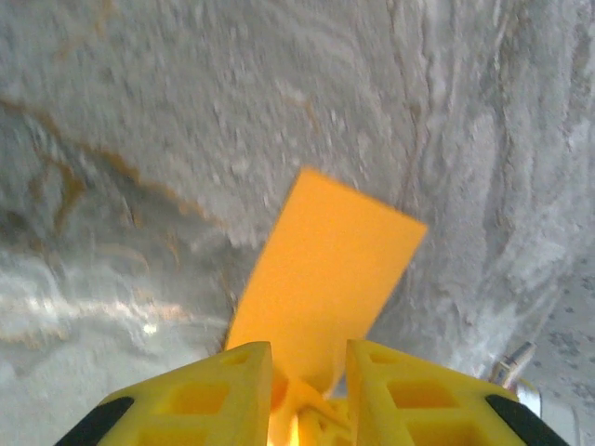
camera-to-point [253, 32] distance	10 centimeters
point [313, 256] depth	16 centimeters
further back: point [33, 342] or point [431, 183]	point [431, 183]
point [287, 242] camera range	15 centimeters
point [79, 85] depth from viewpoint	8 centimeters
point [375, 381] z-depth	7 centimeters
